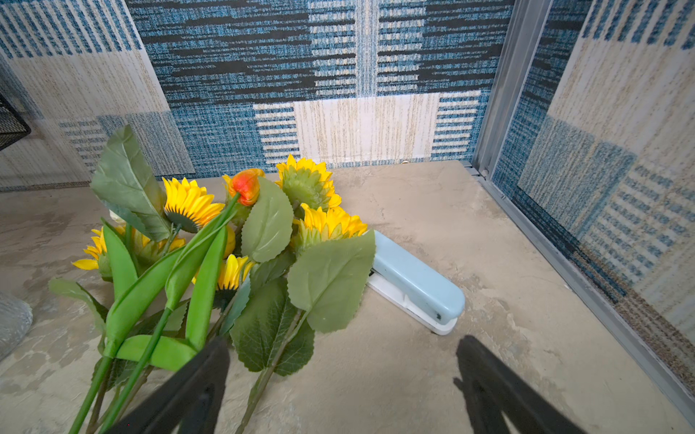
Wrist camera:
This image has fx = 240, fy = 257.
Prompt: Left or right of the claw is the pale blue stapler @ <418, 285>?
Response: right

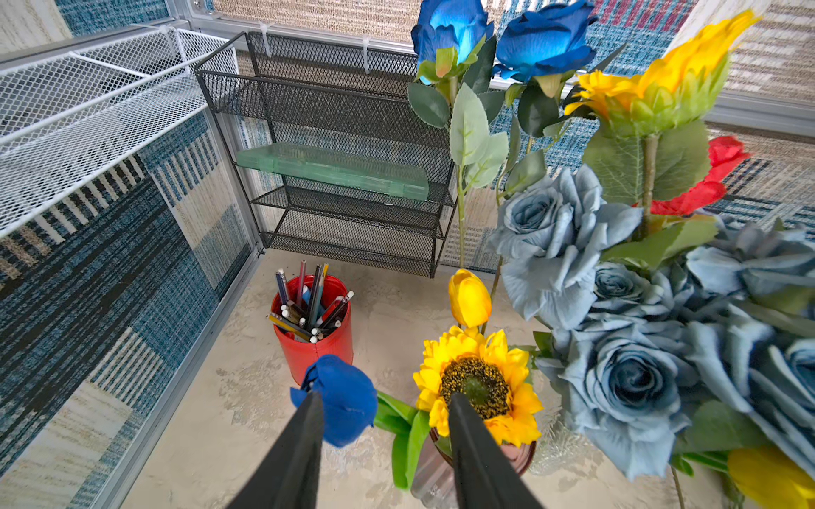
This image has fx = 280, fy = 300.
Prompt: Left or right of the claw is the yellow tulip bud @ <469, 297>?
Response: right

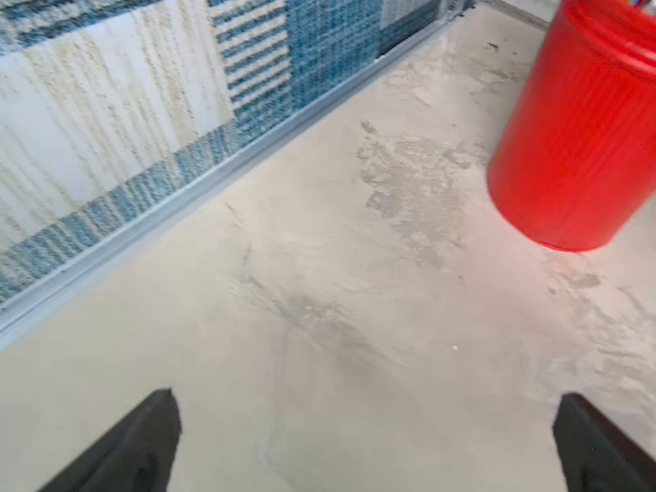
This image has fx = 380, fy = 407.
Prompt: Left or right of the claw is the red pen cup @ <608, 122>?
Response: right

